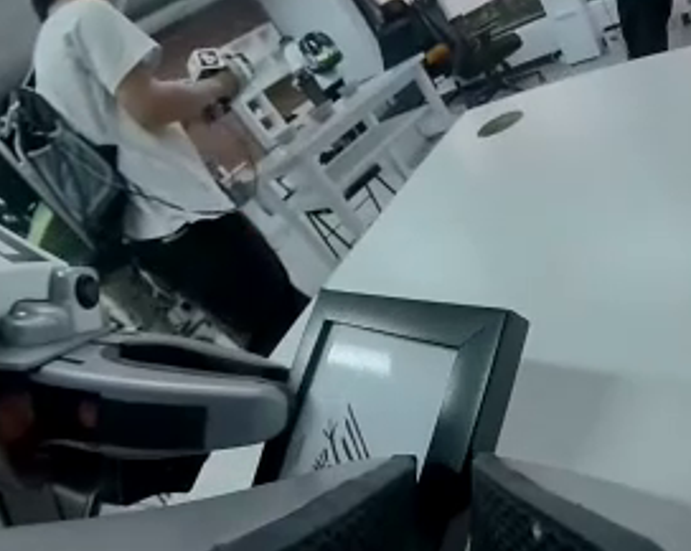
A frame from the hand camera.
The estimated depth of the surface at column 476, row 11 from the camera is 3.45 m.
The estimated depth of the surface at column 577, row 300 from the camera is 0.18 m.
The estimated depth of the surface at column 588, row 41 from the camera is 2.45 m.
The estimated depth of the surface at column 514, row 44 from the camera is 2.62 m.
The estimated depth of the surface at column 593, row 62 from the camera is 2.49 m.
